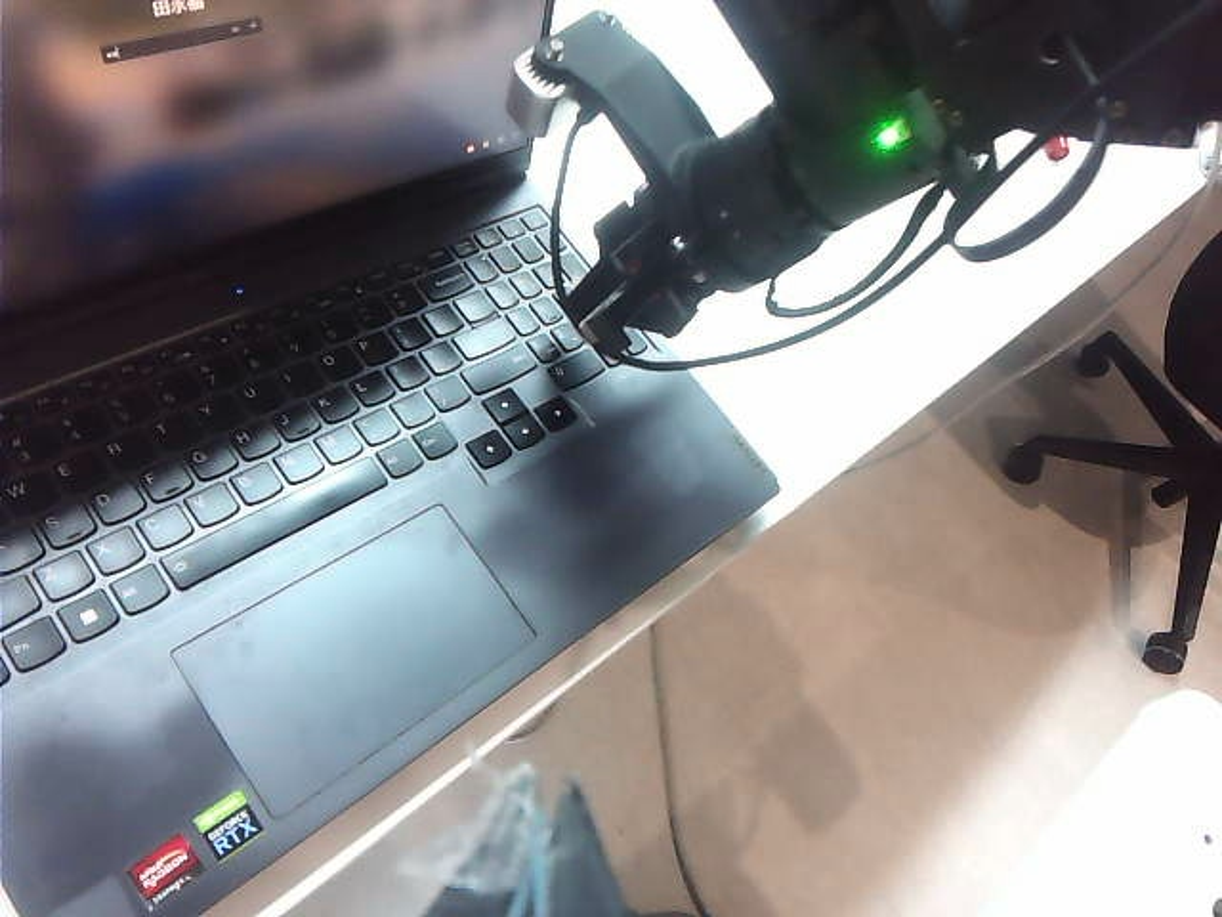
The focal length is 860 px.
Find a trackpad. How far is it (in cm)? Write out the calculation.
Pixel: (312, 679)
Endpoints: (306, 577), (406, 728)
Apparent size = sqrt((406 - 306)^2 + (728 - 577)^2) = 181 px
Actual size: about 7.5 cm
Distance from the camera = focal length * actual size / apparent size = 860 * 7.5 / 181 = 35.6 cm
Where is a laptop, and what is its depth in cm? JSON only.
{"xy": [329, 478], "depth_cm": 38.1}
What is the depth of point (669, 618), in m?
1.257
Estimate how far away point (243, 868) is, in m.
0.307
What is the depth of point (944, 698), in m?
1.337
